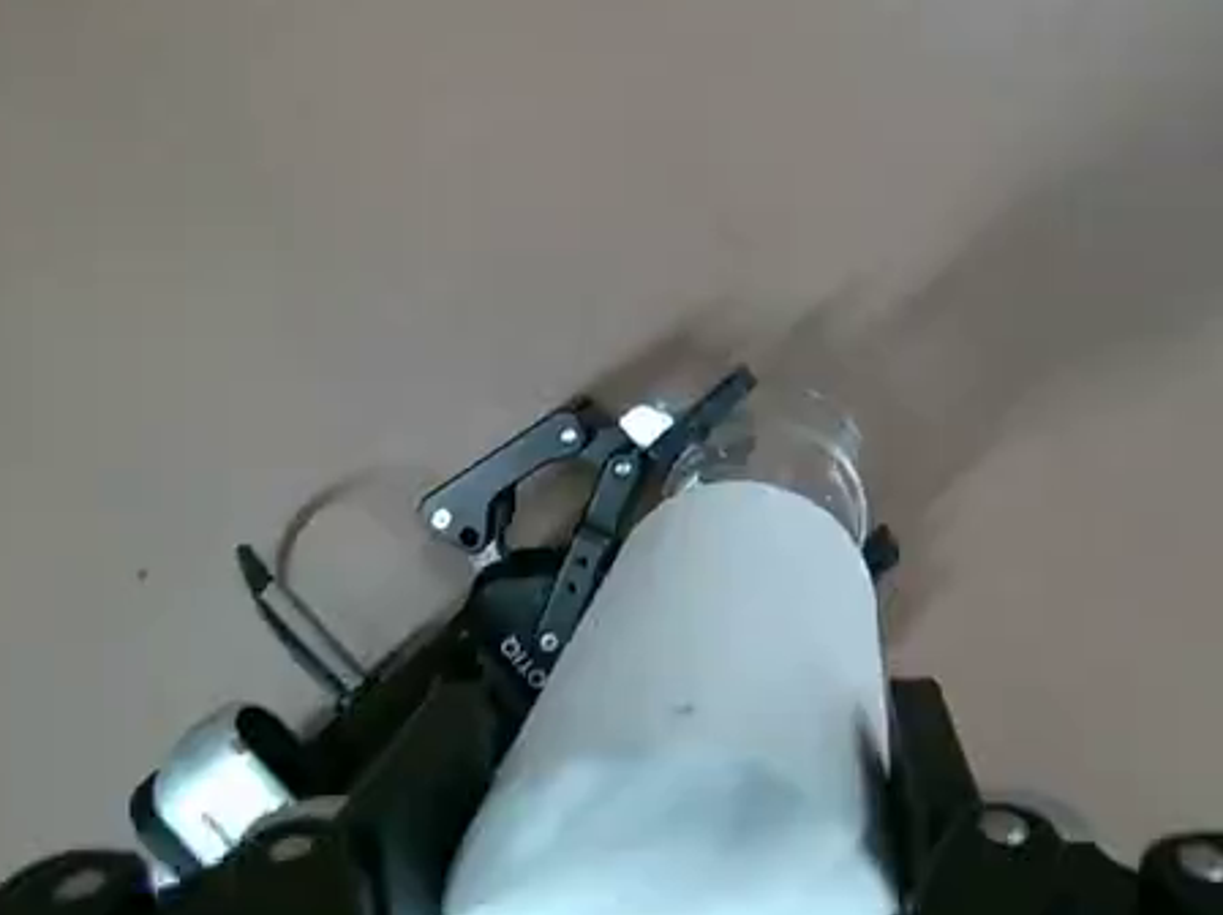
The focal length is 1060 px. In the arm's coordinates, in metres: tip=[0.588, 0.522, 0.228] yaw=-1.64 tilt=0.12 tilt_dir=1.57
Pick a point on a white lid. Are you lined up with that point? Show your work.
White lid: pixel (693, 744)
Spot straight below the gripper: (692, 711)
Offset right in the picture ≈ 0.007 m
Offset up in the picture ≈ 0.015 m (as if seen from straight overhead; perspective puts the point's pixel below the landing spot)
Picture right, in the arm's axes = (cos(yaw), sin(yaw)) = (cos(-1.64), sin(-1.64)) = (-0.069, -0.998)
Picture up, in the arm's axes = (-sin(yaw), cos(yaw)) = (0.998, -0.069)
Move = offset right × picture right + offset up × picture up = 0.007 × (-0.069, -0.998) + 0.015 × (0.998, -0.069) = (0.014, -0.008) m
Goal = tip + move = (0.588, 0.522) + (0.014, -0.008) = (0.602, 0.514) m
Distance to move = √(0.014² + (-0.008)²) = 0.016 m
Lined up (within 0.02 m)? 0.016 < 0.02, so yes
